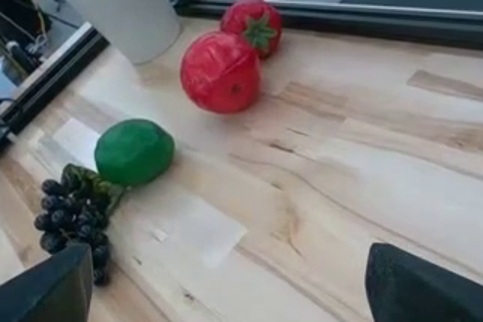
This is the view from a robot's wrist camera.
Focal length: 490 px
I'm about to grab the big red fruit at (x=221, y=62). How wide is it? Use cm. 7.7 centimetres.
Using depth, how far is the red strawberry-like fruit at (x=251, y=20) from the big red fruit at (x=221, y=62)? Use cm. 7.7 centimetres.
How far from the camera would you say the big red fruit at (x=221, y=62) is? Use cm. 46.8 centimetres.
